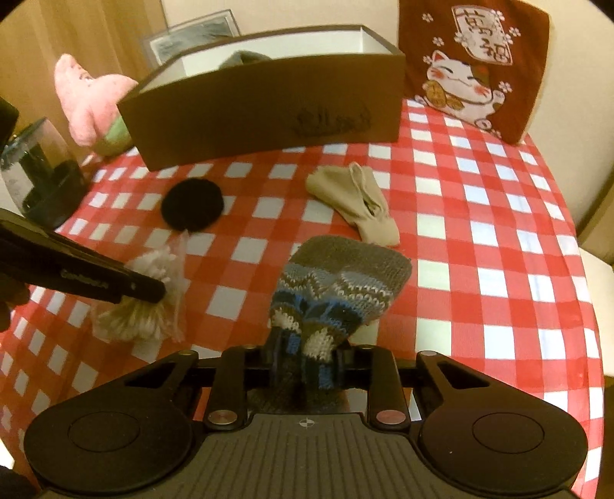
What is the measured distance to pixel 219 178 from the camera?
0.32 metres

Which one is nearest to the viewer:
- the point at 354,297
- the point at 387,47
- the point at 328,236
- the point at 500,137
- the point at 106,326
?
the point at 354,297

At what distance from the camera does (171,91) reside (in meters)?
0.25

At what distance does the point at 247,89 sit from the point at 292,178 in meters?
0.11

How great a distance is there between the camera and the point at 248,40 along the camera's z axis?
38.9cm

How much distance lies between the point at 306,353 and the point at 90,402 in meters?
0.08

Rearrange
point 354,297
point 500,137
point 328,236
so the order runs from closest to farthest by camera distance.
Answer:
point 354,297 → point 328,236 → point 500,137

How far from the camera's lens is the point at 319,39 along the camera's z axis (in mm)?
394

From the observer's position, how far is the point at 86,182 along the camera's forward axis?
1.170 ft

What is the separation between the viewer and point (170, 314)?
20.6 centimetres

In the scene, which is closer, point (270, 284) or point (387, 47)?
point (270, 284)

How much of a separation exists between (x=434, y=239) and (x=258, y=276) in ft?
0.52

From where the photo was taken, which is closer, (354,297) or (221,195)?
(354,297)

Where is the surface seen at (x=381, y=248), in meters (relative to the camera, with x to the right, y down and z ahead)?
(0.037, -0.008, 0.139)

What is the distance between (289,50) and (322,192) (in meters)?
0.35

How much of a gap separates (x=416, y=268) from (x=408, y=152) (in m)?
0.17

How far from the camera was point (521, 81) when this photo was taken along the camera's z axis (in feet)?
0.77

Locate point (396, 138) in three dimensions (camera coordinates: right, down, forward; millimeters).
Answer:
(112, -158, 323)

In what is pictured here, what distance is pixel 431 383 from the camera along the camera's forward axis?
0.07m

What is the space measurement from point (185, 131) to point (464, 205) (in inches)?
12.98

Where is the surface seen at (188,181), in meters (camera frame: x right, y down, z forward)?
(-0.142, -0.101, 0.314)

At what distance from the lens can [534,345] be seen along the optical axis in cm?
16.8
